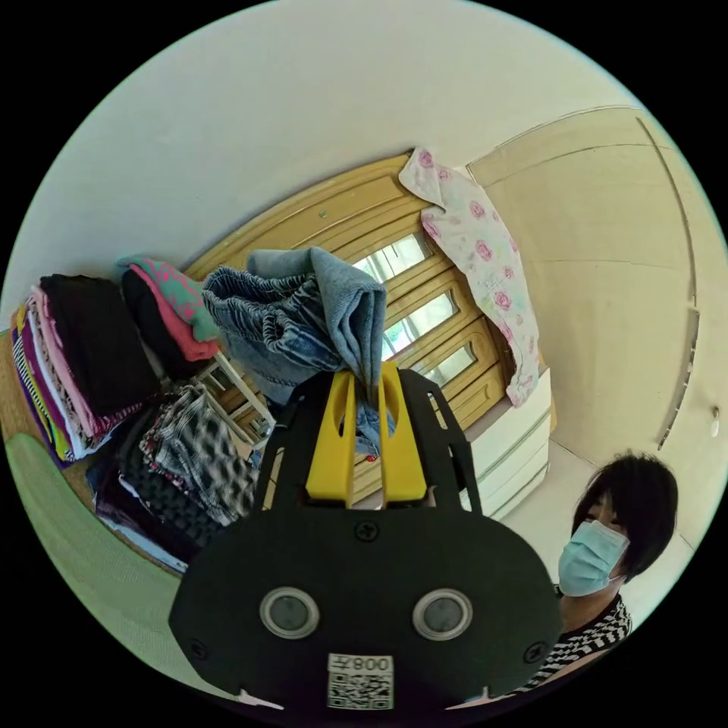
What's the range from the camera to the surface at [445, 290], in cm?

131.8

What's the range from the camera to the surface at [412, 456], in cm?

7.3

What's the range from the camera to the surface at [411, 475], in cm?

6.7

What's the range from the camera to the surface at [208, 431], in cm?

41.8

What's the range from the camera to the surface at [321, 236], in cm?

112.8

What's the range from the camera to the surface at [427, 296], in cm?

130.1

